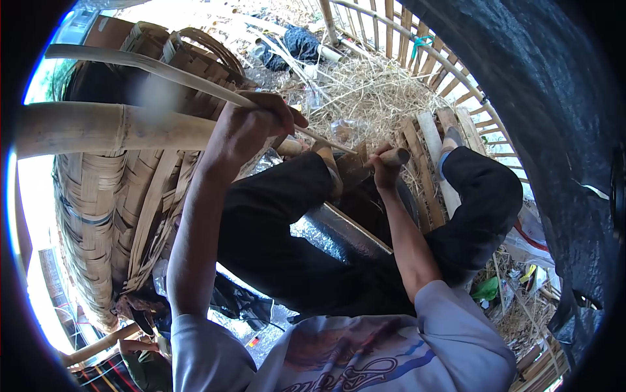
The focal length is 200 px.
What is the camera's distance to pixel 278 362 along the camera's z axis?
209 mm

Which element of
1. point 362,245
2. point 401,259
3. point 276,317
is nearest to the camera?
point 401,259

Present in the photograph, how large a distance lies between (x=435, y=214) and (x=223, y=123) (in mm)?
823

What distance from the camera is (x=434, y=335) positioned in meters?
0.21

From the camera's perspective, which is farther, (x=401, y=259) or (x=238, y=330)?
(x=238, y=330)

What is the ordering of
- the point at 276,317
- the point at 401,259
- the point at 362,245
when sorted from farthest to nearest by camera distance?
the point at 276,317, the point at 362,245, the point at 401,259

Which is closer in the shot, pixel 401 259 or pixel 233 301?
pixel 401 259

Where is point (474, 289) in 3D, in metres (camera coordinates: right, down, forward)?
(0.973, 0.613, 0.871)

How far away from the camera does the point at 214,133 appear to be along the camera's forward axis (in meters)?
0.18

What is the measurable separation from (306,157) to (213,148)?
339 millimetres

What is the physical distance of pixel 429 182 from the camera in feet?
2.40

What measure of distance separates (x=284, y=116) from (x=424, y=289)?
1.155 feet

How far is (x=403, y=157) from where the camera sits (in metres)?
0.34

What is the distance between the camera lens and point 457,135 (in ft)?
2.16

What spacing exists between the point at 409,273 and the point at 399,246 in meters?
0.06

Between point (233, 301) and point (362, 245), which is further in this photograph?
point (233, 301)

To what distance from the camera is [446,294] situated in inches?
10.10

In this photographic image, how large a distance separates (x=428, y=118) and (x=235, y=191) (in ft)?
2.60

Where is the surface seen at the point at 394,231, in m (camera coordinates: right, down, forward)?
(0.162, 0.085, 0.408)

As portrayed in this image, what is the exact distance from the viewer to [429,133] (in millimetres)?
711

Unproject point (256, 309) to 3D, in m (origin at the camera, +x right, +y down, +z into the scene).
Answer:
(-0.233, 0.424, 0.610)

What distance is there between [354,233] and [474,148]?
69.0 centimetres

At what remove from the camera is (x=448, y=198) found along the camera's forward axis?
2.209ft
